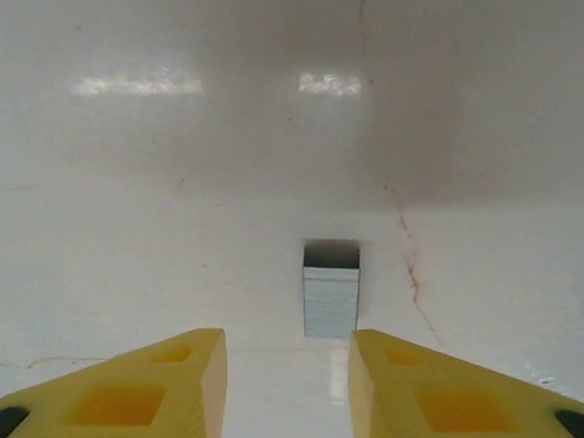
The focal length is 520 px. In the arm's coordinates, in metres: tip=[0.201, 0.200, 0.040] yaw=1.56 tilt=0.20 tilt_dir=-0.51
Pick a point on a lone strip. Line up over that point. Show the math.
Lone strip: pixel (330, 293)
Going straight down, the gripper lands at: (300, 244)
Offset right in the image ≈ 0.007 m
Offset up in the image ≈ -0.016 m
Image right, in the arm's axes = (cos(yaw), sin(yaw)) = (cos(1.56), sin(1.56)) = (0.011, 1.000)
Image up, in the arm's axes = (-sin(yaw), cos(yaw)) = (-1.000, 0.011)
Move = offset right × image right + offset up × image up = 0.007 × (0.011, 1.000) + (-0.016) × (-1.000, 0.011) = (0.016, 0.007) m
Goal = tip + move = (0.201, 0.200) + (0.016, 0.007) = (0.217, 0.207) m
Distance to move = √(0.016² + 0.007²) = 0.017 m
Already lined up (within 0.02 m)? 0.017 < 0.02, so yes
